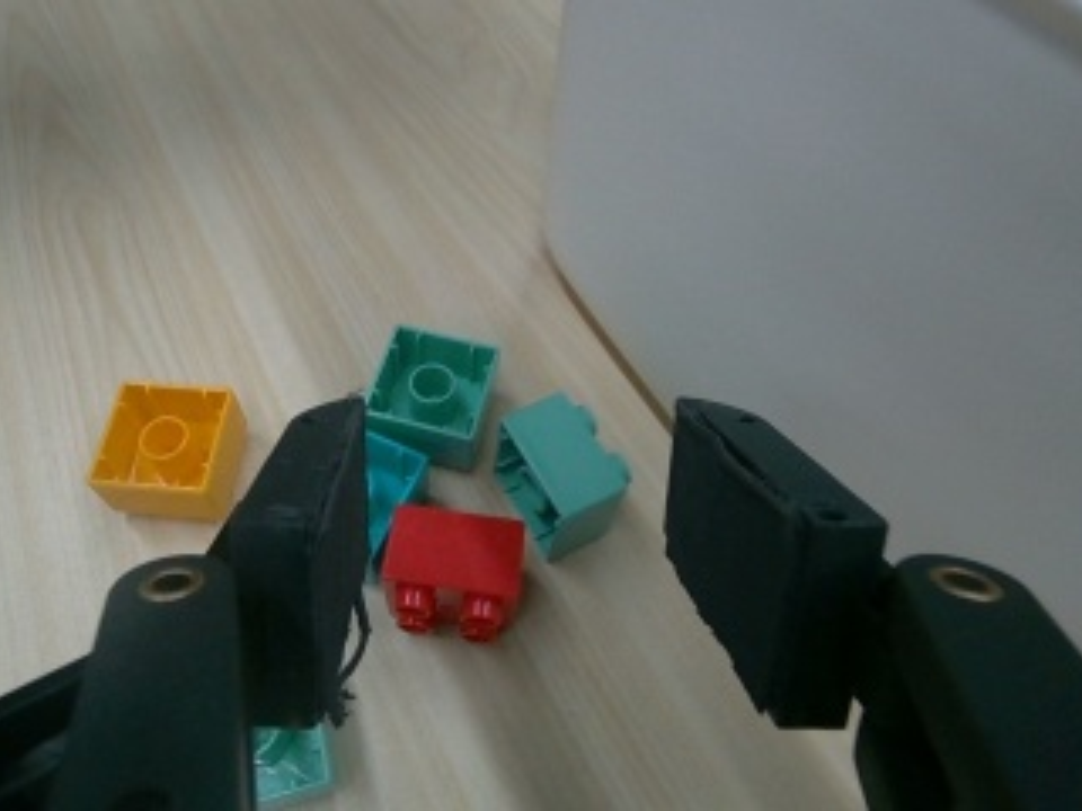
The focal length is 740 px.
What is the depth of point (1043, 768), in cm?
4.8
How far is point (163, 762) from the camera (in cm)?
4.9
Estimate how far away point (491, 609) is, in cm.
16.6
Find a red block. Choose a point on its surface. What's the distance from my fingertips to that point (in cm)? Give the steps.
Where the fingertips would meet: at (512, 461), depth ≈ 11.2 cm
Red block: at (454, 566), depth ≈ 16.7 cm
Ahead = object depth - fingertip depth = 16.7 - 11.2 = 5.5 cm
Right of the fingertips ≈ -0.9 cm
Down from the fingertips ≈ 2.8 cm
Distance = sqrt(ahead^2 + right^2 + down^2) = sqrt(5.5^2 + (-0.9)^2 + 2.8^2) = 6.2 cm
